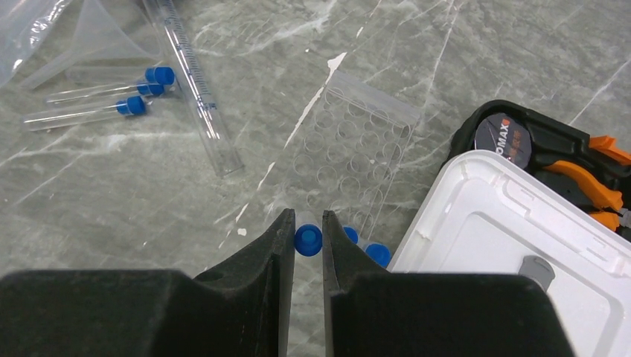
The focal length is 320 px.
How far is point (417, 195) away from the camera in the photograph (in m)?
0.281

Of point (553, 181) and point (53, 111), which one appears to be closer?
point (53, 111)

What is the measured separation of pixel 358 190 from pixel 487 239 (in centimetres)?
10.5

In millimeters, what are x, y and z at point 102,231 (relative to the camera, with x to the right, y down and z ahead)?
(-165, 41, 241)

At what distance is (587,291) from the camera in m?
0.253

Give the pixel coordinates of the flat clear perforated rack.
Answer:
[356, 156]

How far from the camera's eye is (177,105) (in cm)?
25.8

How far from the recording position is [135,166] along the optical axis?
249 mm

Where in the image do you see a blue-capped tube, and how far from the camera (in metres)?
(307, 241), 0.133 metres

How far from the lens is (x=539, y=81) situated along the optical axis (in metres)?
0.310

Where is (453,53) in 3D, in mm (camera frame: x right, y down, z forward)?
(123, -114, 299)

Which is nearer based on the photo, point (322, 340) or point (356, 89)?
point (322, 340)

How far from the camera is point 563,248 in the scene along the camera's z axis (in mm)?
249

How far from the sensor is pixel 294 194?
0.265 meters

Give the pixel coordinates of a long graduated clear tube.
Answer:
(192, 82)

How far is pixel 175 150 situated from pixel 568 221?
31.3 cm

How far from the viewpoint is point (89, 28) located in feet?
0.818

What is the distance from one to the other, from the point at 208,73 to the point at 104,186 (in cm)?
11.9

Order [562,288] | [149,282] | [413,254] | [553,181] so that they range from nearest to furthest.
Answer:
[149,282], [413,254], [562,288], [553,181]

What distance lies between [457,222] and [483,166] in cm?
4.7
